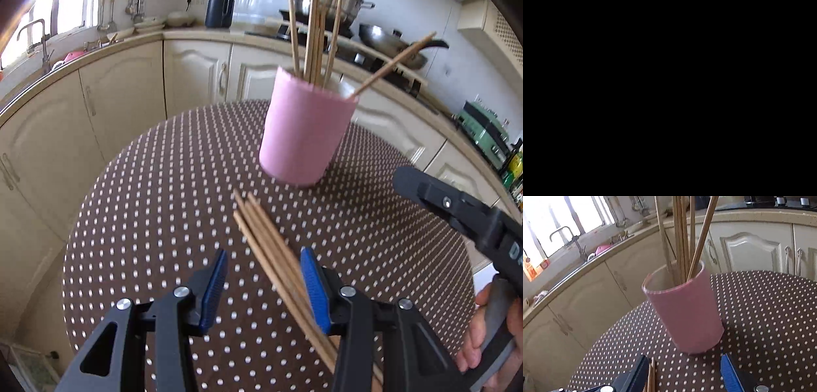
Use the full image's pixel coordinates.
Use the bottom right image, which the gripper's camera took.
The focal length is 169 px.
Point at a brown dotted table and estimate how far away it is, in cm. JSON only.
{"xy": [806, 337], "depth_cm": 17.9}
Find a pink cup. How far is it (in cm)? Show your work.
Pixel: (689, 316)
Endpoints: (661, 321), (713, 292)
Apparent size = √((713 - 661)² + (321 - 292)²) = 60 px
Real size ≈ 7.1 cm
Distance = focal length · real size / apparent size = 169 · 7.1 / 60 = 20.0 cm
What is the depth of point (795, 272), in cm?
47.7
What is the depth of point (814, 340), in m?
0.169
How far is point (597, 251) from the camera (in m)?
0.973
